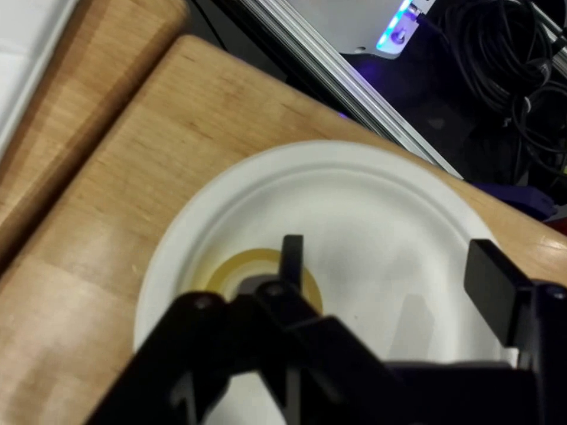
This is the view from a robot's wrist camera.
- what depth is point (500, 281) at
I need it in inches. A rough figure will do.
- 5 inches or so.
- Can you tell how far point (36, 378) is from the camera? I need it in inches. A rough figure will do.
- Looks like 6 inches.
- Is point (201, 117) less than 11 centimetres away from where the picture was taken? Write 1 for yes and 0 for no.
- 0
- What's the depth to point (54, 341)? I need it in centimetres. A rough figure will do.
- 17 centimetres.
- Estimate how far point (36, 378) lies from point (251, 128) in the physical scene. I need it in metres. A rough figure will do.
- About 0.13 metres, straight-line.
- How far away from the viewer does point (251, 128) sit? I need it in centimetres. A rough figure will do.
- The depth is 21 centimetres.
